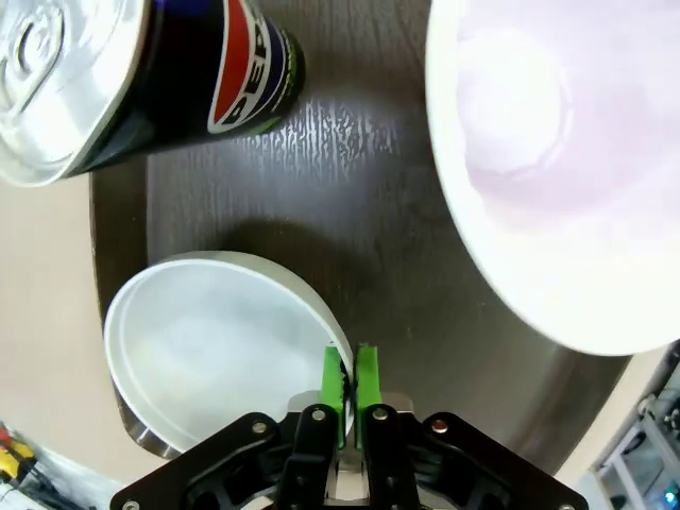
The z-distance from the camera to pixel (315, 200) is 16.8 centimetres.
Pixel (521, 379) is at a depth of 20.0 centimetres.
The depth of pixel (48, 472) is 55.6 centimetres.
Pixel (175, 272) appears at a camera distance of 15.2 centimetres.
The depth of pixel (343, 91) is 14.9 centimetres.
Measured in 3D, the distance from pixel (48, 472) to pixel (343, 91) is 91.4 centimetres.
